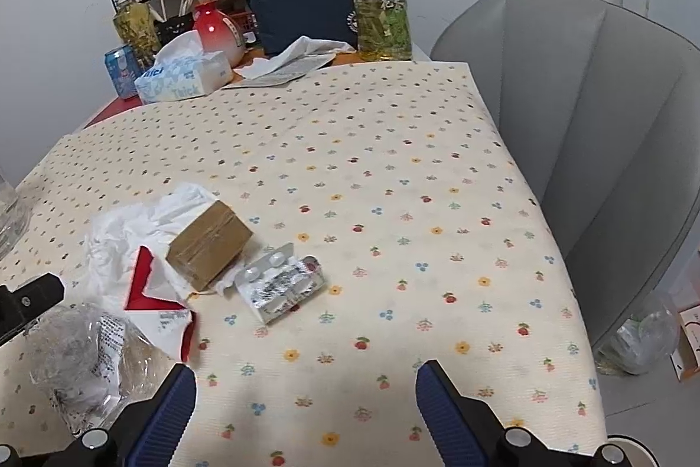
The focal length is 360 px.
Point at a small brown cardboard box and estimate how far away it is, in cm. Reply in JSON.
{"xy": [207, 246], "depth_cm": 20.8}
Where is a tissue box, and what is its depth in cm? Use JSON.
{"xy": [203, 73], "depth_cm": 46.4}
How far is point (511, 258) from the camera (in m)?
0.203
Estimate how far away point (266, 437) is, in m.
0.160
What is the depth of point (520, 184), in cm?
25.2
